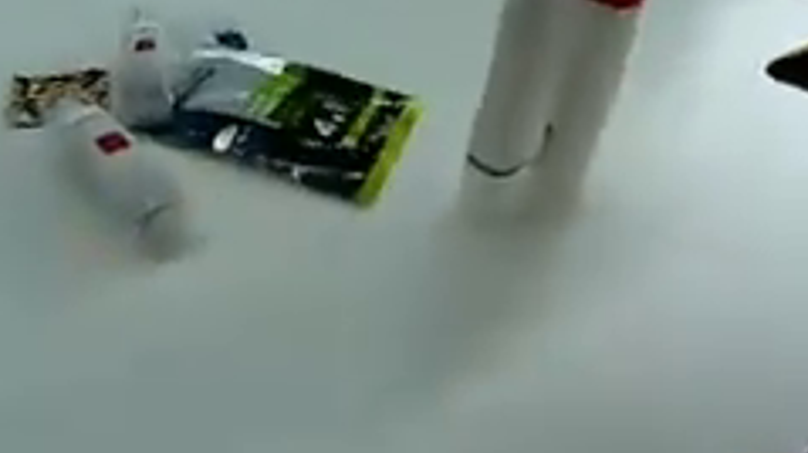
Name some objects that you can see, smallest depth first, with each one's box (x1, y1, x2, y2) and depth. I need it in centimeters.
- white bottle: [47, 98, 189, 260], 32.9 cm
- white bottle: [108, 14, 183, 128], 42.0 cm

